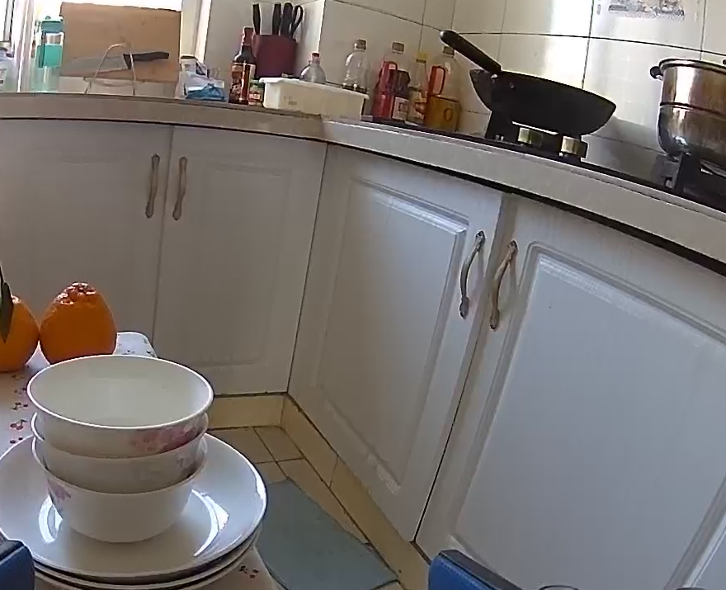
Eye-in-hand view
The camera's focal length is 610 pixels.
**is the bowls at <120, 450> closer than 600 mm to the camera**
yes

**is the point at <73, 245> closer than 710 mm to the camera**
no

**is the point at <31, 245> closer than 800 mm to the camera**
no

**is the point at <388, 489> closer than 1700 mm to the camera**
yes

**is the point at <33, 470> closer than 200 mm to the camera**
no

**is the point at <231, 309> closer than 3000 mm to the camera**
yes

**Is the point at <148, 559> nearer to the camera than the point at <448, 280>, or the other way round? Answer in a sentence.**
Of the point at <448, 280> and the point at <148, 559>, the camera is closer to the point at <148, 559>.

